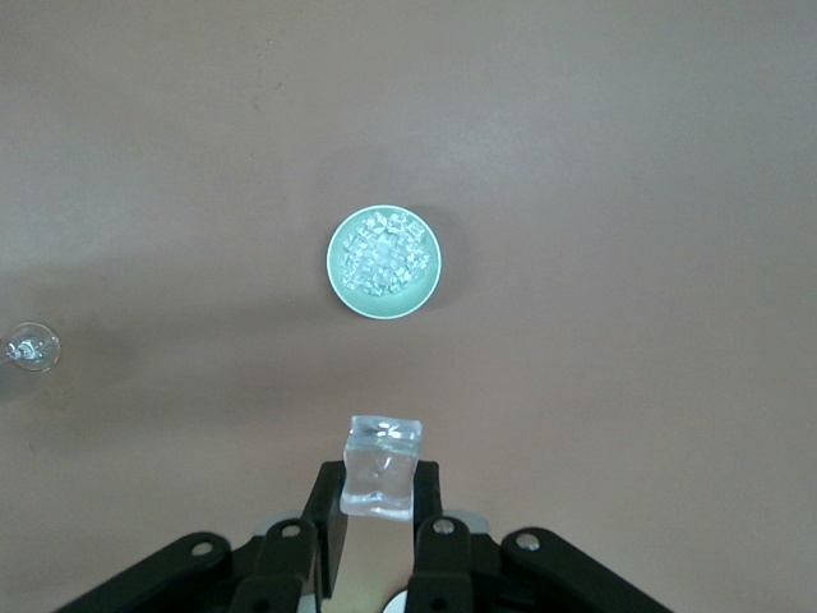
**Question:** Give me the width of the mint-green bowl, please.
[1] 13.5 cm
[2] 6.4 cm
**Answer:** 1

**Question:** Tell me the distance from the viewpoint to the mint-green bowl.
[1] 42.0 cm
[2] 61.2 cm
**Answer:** 2

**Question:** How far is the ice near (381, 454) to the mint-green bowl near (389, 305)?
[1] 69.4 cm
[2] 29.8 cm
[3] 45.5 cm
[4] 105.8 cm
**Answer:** 3

